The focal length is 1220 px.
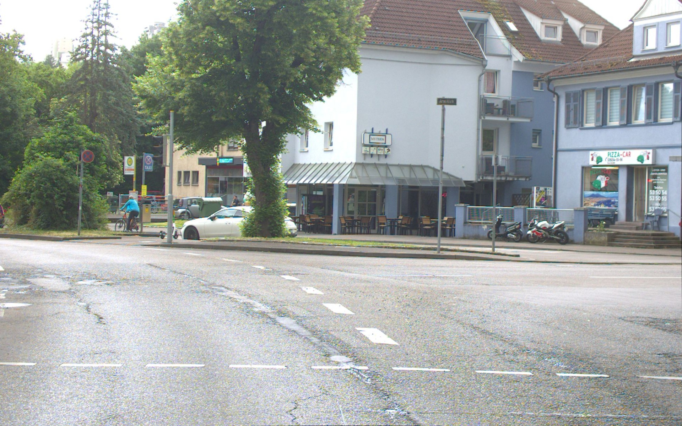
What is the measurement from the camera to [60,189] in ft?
141

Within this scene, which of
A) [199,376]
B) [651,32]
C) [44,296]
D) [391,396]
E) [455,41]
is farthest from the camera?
[455,41]

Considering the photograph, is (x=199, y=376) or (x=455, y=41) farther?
(x=455, y=41)

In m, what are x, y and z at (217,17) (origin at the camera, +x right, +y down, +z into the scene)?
(-3.52, -5.53, 35.49)

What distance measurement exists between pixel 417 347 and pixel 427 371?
1.62 m

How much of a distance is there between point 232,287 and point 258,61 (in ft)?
59.2

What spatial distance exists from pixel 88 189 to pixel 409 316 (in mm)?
29930

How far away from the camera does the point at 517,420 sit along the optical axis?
8362mm

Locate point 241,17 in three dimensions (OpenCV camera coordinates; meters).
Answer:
(-2.64, -5.17, 33.14)

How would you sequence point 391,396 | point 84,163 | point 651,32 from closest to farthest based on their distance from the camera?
point 391,396 < point 84,163 < point 651,32

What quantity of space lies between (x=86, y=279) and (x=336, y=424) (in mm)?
12921

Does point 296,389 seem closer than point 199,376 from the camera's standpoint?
Yes

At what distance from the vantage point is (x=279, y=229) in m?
38.8

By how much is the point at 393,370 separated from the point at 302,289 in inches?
346

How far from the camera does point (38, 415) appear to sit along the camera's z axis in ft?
26.8

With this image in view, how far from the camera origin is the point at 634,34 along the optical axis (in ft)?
176

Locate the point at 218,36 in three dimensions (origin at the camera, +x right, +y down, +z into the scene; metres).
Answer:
(-3.44, -4.88, 34.78)

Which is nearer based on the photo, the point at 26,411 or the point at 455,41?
the point at 26,411

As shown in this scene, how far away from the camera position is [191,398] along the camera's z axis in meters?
8.91

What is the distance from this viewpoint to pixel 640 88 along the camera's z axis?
50380mm

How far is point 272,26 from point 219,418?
30.0 m

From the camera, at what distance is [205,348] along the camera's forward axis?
38.3ft

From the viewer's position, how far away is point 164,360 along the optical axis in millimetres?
10853
